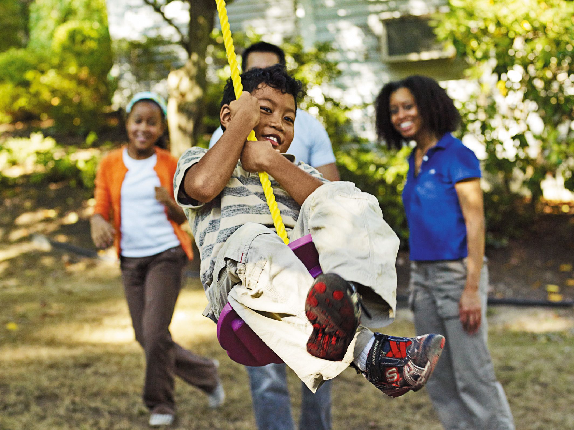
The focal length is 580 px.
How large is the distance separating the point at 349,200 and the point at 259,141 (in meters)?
0.35

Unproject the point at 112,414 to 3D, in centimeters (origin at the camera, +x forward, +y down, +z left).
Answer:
(359, 124, 108)

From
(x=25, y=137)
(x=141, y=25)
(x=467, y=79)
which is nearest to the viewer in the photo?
(x=467, y=79)

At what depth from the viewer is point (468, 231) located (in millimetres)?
2696

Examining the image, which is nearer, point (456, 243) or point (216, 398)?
point (456, 243)

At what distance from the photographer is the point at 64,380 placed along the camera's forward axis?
13.2 ft

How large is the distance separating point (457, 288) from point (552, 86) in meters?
4.03

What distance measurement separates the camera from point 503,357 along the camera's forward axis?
4.44 m

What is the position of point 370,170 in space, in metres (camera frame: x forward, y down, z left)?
(6.67, -0.52, -0.97)

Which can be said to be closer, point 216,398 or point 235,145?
point 235,145

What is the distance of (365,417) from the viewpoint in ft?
11.8

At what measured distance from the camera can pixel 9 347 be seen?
4646mm

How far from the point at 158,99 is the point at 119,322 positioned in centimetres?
272

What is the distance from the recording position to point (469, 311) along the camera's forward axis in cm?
268

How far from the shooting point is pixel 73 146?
434 inches

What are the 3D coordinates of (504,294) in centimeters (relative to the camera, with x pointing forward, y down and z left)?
(587, 82, -223)

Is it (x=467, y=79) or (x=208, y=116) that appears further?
(x=208, y=116)

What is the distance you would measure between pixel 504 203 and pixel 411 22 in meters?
2.90

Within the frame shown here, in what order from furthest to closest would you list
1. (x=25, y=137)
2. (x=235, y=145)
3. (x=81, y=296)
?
(x=25, y=137), (x=81, y=296), (x=235, y=145)

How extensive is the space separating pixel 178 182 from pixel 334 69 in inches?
223

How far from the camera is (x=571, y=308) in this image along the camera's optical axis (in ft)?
17.9

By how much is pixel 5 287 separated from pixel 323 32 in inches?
215

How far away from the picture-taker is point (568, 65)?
5.54 metres
